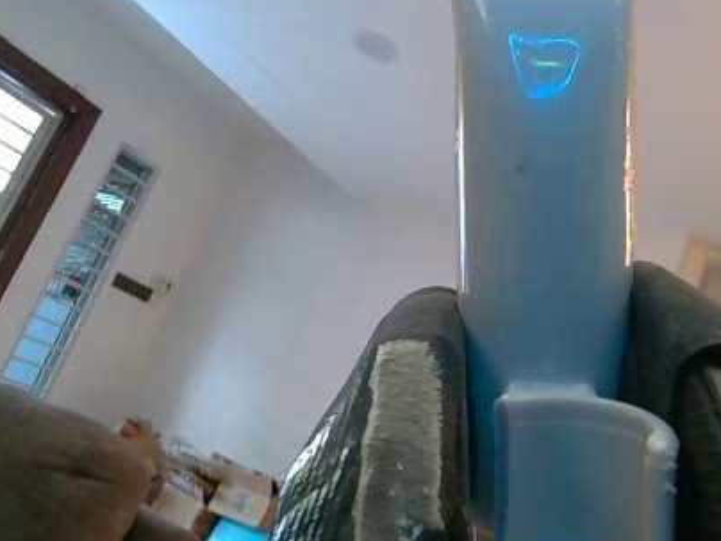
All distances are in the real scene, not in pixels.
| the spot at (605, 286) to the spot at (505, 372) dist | 0.6 in |
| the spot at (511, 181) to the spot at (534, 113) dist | 0.3 in |
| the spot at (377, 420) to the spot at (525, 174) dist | 1.4 in |
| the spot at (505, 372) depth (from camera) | 3.2 in |
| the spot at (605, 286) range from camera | 3.2 in |
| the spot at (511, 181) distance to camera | 3.3 in |
